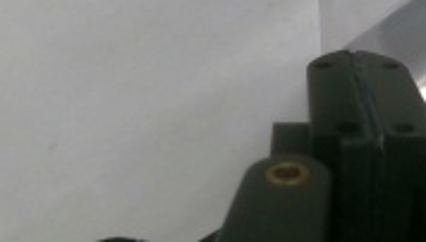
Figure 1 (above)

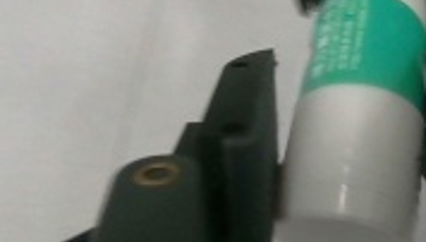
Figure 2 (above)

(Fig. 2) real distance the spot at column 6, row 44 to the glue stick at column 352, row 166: 5.0 in
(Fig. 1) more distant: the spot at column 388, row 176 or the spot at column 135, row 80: the spot at column 135, row 80
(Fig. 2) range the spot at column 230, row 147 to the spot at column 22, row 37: 4.7 in
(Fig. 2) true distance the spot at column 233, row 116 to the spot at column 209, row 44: 3.6 in
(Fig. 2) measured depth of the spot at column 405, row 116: 3.0 in
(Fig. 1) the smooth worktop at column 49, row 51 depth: 6.3 in
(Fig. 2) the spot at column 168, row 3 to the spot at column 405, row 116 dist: 4.2 in
